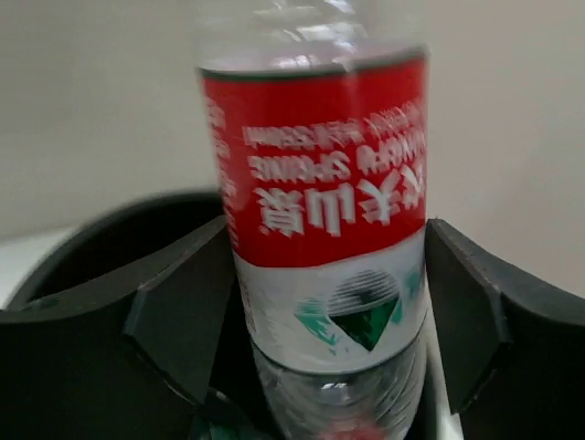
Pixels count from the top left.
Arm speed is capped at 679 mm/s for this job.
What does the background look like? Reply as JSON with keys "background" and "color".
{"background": "plain wall", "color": "off-white"}
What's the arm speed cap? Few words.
679 mm/s
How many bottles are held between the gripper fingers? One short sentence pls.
There is one bottle between the fingers.
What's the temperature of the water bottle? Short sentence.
I can't tell its temperature from a photo.
